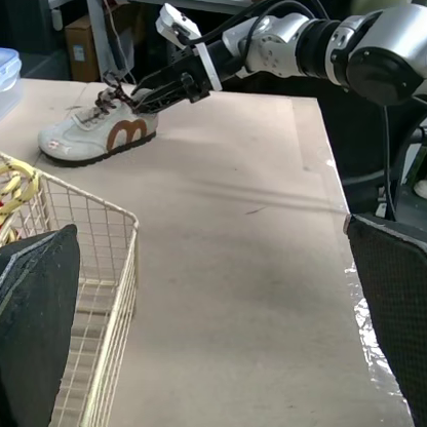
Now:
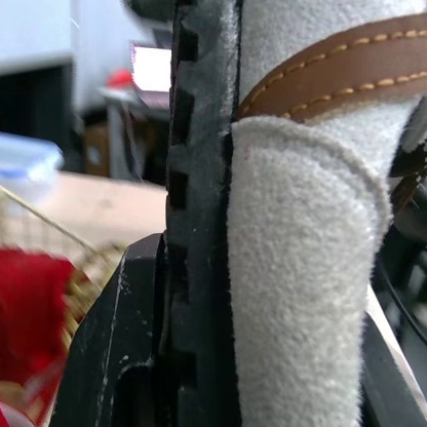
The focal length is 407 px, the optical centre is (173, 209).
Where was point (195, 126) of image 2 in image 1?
moved
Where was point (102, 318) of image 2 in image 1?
on the gripper
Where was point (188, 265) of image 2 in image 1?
moved
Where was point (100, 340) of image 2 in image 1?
on the gripper
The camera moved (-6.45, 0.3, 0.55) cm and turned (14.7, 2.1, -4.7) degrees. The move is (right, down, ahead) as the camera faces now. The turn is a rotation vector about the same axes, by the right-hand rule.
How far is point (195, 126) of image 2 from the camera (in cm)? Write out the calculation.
In image 1: it moved, so can't triangulate
Estimated depth ≈ 6.0 cm
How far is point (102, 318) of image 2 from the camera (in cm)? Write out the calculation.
In image 1: it moves with the camera, so can't triangulate
Estimated depth ≈ 6.5 cm
